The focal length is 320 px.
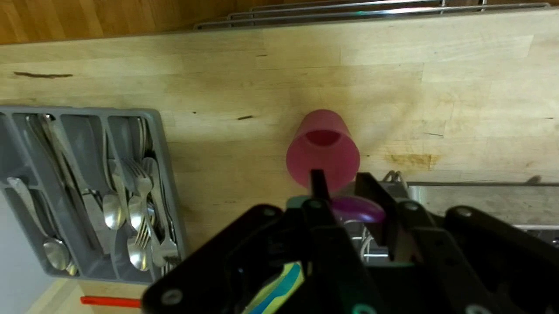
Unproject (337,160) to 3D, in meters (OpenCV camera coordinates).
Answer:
(0.058, 0.002, 0.332)

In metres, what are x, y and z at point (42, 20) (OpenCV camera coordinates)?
(-0.982, -0.569, 1.319)

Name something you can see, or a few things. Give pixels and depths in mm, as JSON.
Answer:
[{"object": "tabletop", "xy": [236, 165], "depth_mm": 448}, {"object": "purple cup", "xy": [321, 153], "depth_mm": 347}]

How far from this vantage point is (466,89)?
36.2 centimetres

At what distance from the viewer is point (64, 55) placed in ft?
1.303

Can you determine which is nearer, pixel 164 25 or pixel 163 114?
pixel 163 114

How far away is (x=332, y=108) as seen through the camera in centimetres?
39.1

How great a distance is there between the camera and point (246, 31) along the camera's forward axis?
1.176 ft

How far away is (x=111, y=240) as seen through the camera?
507mm

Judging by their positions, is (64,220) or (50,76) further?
(64,220)

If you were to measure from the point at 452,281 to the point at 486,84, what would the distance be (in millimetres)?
354

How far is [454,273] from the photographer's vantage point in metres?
0.083

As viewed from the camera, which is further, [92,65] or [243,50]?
[92,65]

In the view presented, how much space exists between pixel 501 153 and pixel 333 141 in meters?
0.216

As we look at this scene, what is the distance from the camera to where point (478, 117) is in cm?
37.6

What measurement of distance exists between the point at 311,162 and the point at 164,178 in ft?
0.655

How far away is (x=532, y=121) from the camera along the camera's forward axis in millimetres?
371

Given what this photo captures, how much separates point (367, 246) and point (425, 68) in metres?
0.231
